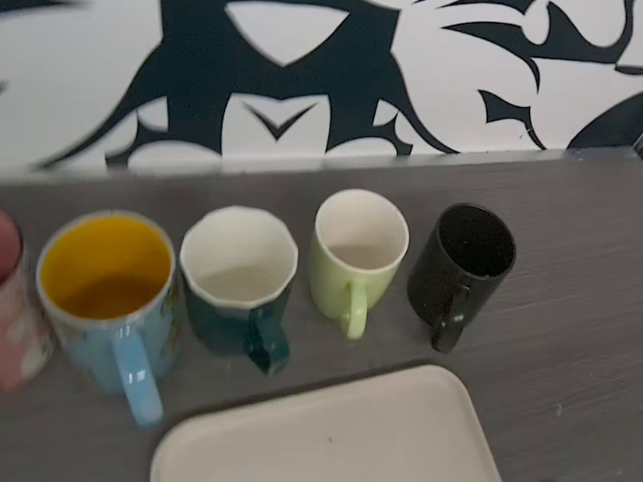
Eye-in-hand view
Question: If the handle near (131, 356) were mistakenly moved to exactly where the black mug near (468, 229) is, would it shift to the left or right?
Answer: right

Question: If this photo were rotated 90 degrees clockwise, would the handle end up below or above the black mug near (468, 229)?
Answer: above

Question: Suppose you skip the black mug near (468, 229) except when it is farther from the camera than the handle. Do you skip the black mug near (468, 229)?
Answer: no

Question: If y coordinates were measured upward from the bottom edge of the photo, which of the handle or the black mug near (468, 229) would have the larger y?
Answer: the black mug

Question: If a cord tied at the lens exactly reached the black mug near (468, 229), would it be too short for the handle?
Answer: no

